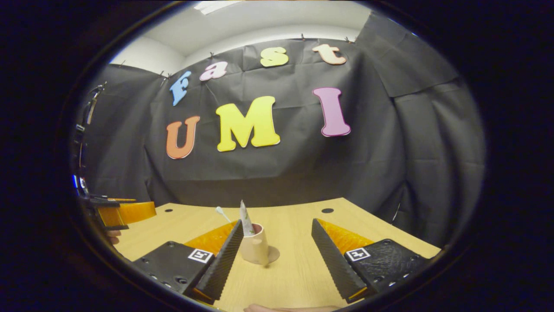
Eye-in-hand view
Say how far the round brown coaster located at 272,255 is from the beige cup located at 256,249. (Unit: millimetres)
That's roughly 97mm.
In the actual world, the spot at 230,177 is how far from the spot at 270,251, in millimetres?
roughly 471mm
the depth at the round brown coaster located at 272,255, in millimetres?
It's about 292mm away.
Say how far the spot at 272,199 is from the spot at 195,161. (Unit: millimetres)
About 492mm.
